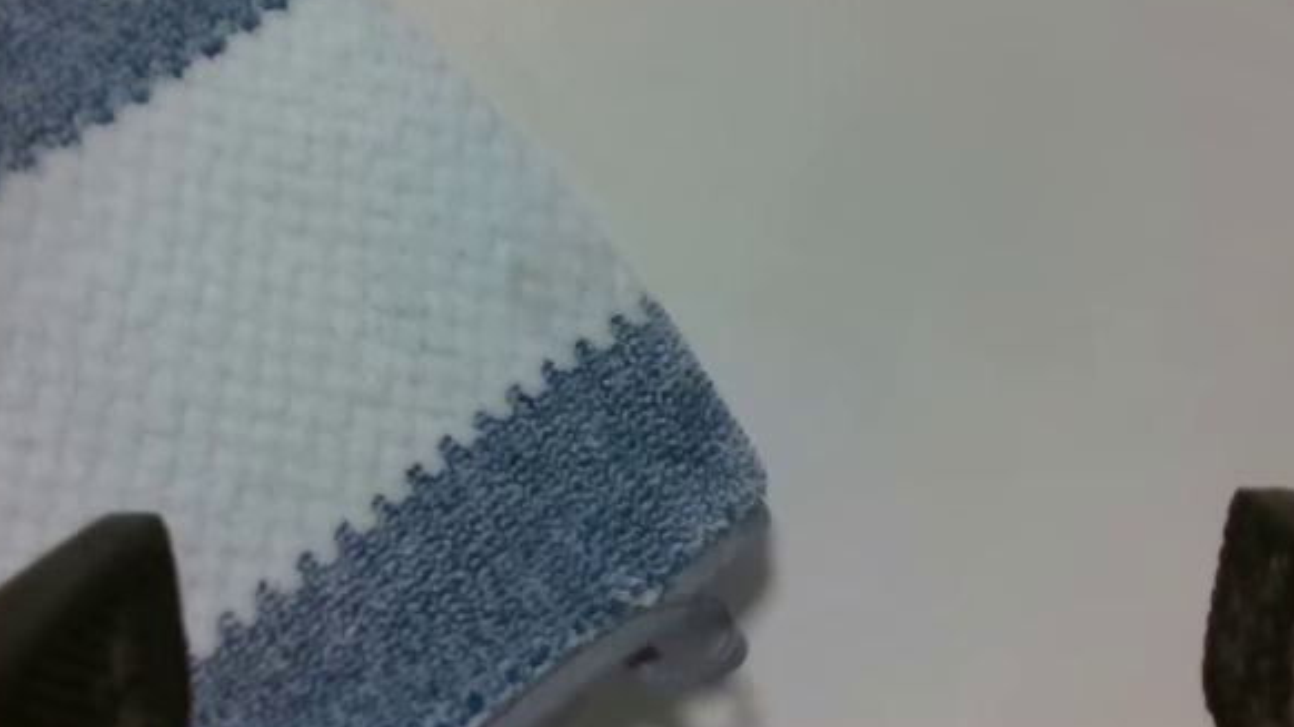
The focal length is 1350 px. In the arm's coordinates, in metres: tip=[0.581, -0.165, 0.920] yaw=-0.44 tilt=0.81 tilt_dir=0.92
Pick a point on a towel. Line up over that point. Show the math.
Towel: pixel (272, 343)
Going straight down, the gripper lands at: (467, 714)
Error right in the image ≈ -0.040 m
Error up in the image ≈ 0.066 m
Image right, in the arm's axes = (cos(yaw), sin(yaw)) = (cos(-0.44), sin(-0.44)) = (0.905, -0.426)
Image up, in the arm's axes = (-sin(yaw), cos(yaw)) = (0.426, 0.905)
Move = error right · image right + error up · image up = -0.040 · (0.905, -0.426) + 0.066 · (0.426, 0.905) = (-0.008, 0.077) m
Goal = tip + move = (0.581, -0.165) + (-0.008, 0.077) = (0.573, -0.088) m
Length of the move = √((-0.008)² + 0.077²) = 0.077 m
Already lined up (within 0.02 m)? 0.077 ≥ 0.02, so no
